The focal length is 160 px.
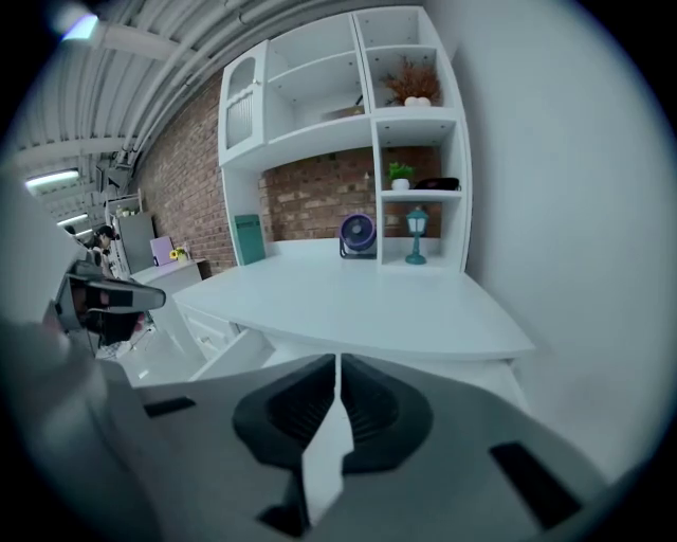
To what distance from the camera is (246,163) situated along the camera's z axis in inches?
24.70

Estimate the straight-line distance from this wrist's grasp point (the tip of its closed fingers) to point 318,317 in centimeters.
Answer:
20.5

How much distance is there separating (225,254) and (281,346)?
1199mm

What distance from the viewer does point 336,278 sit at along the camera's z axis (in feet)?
1.61

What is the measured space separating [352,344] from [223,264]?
4.750 feet

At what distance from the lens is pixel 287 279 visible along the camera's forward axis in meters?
0.51

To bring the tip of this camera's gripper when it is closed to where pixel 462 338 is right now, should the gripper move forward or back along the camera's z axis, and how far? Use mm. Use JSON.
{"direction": "forward", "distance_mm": 103}

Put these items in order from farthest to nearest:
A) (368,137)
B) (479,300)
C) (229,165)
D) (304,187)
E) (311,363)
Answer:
1. (304,187)
2. (229,165)
3. (368,137)
4. (479,300)
5. (311,363)

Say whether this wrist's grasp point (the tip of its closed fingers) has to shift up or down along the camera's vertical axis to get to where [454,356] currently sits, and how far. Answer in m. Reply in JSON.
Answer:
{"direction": "down", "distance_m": 0.068}

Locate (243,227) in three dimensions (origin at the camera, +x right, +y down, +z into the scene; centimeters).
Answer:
(-48.8, -23.6, 72.1)

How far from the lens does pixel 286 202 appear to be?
2.904ft

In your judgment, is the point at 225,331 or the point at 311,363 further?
the point at 225,331

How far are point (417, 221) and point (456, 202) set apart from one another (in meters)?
0.15

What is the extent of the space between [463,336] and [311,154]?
34.58 inches

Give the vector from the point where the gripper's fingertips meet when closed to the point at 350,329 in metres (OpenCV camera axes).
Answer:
(0.025, 0.043, 0.157)

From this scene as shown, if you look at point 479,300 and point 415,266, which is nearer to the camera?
point 479,300

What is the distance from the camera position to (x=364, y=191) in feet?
2.47

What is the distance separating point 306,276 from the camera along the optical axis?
52.7 cm

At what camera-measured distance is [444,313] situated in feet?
0.90

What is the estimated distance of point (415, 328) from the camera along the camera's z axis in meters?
0.25

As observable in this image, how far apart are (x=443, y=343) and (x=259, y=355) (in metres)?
0.41

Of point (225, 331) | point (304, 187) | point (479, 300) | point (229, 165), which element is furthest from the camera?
point (304, 187)

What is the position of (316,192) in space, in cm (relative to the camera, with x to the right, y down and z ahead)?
(-12.9, -44.8, 81.8)

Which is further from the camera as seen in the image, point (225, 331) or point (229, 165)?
point (229, 165)

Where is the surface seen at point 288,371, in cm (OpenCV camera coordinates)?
(-2.8, 5.2, 7.6)

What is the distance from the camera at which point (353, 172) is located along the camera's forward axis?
2.396 ft

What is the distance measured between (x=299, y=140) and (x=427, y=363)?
794 millimetres
